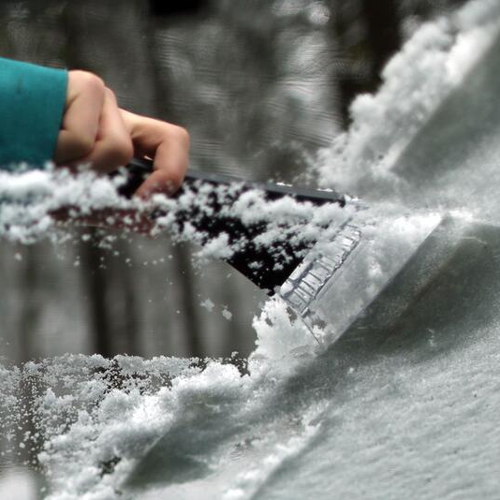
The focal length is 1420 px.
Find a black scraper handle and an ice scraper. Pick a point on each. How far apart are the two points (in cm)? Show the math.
Black scraper handle: at (233, 227), depth ≈ 79.5 cm
Ice scraper: at (311, 264), depth ≈ 80.5 cm
Difference across the image ≈ 4.9 cm
Depth difference = 80.5 − 79.5 = 1.0 cm
Total distance = √(difference across the image² + depth difference²) = √(4.9² + 1.0²) = 5.0 cm
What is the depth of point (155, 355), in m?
0.805
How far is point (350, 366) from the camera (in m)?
0.801
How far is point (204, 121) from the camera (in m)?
0.865
